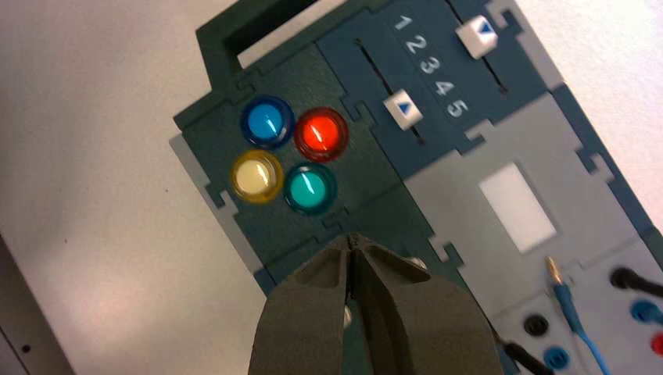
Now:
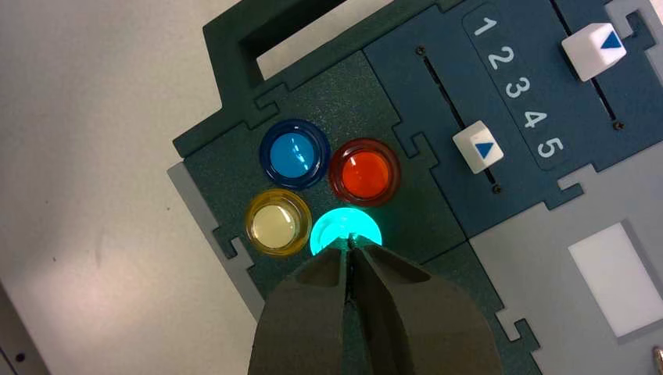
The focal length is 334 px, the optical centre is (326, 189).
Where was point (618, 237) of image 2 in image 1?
[513, 174]
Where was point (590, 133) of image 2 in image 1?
[485, 97]
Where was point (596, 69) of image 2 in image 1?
[484, 50]
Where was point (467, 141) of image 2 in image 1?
[392, 103]
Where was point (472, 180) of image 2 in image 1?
[402, 135]
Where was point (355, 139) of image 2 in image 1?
[312, 108]
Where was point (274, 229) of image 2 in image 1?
[253, 182]
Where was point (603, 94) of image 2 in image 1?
[491, 68]
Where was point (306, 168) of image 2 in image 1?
[276, 132]
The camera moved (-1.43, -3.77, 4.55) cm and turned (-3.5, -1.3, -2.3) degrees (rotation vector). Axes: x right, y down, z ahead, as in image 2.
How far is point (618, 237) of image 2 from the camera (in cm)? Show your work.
Match in image 1: (513, 174)
Lens distortion: small
Corrected for the turn = (513, 174) rotated by (3.5, 1.3, 2.3) degrees = (525, 161)
Parallax in x = 525 - 618 = -93 px
Pixels from centre = 525 - 326 = 199 px
Depth = (focal length * move right - pixels from centre * move ahead) / parallax = (334 * (-1.43) - 199 * 4.55) / (-93) = (-477.62 - 905.45) / (-93) = -1383.07 / (-93) = 14.9 cm
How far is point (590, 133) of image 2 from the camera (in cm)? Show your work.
Match in image 1: (485, 97)
Lens distortion: small
Corrected for the turn = (485, 97) rotated by (3.5, 1.3, 2.3) degrees = (502, 80)
Parallax in x = 502 - 590 = -88 px
Pixels from centre = 502 - 326 = 176 px
Depth = (focal length * move right - pixels from centre * move ahead) / parallax = (334 * (-1.43) - 176 * 4.55) / (-88) = (-477.62 - 800.8) / (-88) = -1278.42 / (-88) = 14.5 cm
